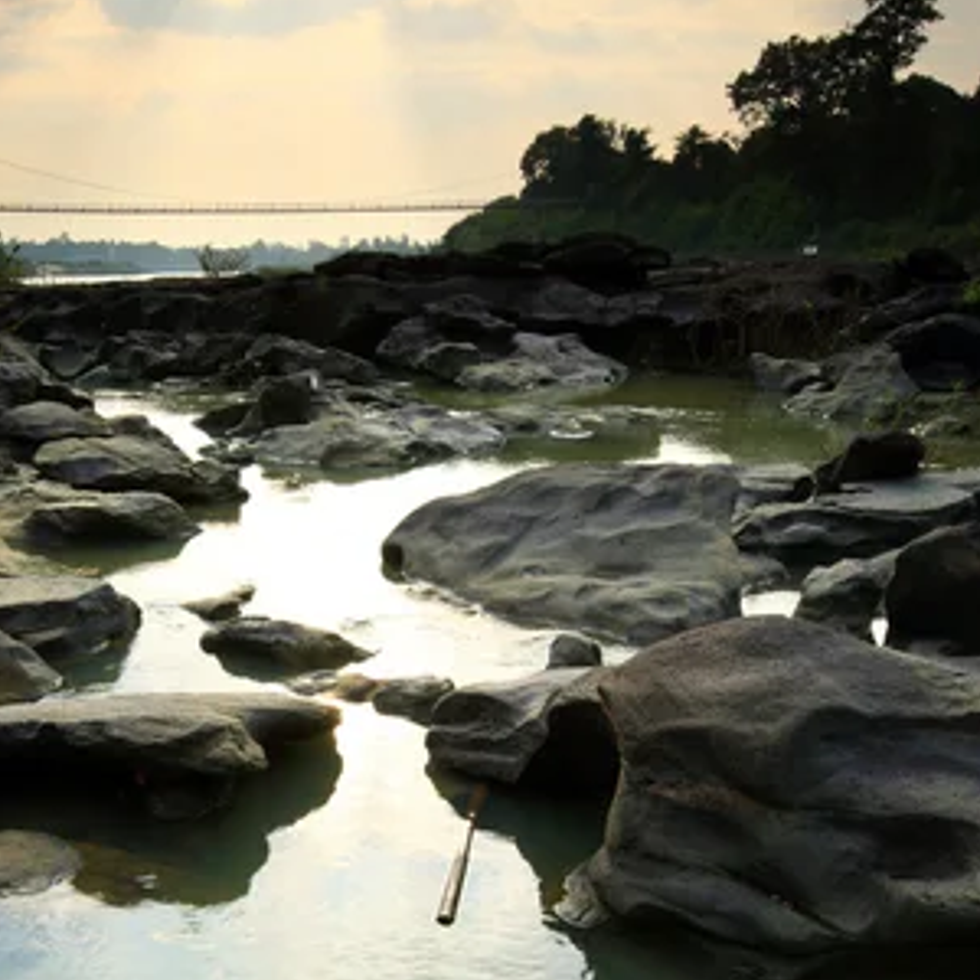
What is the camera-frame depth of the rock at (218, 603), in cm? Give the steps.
Opposite edges: (183, 610), (255, 589)
True size across the line of sight ≈ 26.5 cm
Size in pixels = √((255 − 183)² + (610 − 589)²) = 75 px
Focal length ≈ 1490 px
Depth = focal length × true size ÷ size in pixels = 1490 × 26.5 ÷ 75 = 526.5 cm
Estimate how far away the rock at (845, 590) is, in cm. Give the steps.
Opposite edges: (891, 551), (867, 640)
True size across the line of sight ≈ 31.0 cm
Size in pixels = √((891 − 867)² + (640 − 551)²) = 92 px
Depth = focal length × true size ÷ size in pixels = 1490 × 31.0 ÷ 92 = 502.1 cm
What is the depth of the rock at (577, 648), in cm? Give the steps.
Opposite edges: (547, 652), (602, 650)
True size across the line of sight ≈ 15.9 cm
Size in pixels = √((602 − 547)² + (652 − 650)²) = 55 px
Depth = focal length × true size ÷ size in pixels = 1490 × 15.9 ÷ 55 = 430.7 cm
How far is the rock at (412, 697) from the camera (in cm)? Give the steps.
Opposite edges: (373, 688), (454, 688)
True size across the line of sight ≈ 22.2 cm
Size in pixels = 454 − 373 = 81 px
Depth = focal length × true size ÷ size in pixels = 1490 × 22.2 ÷ 81 = 408.4 cm
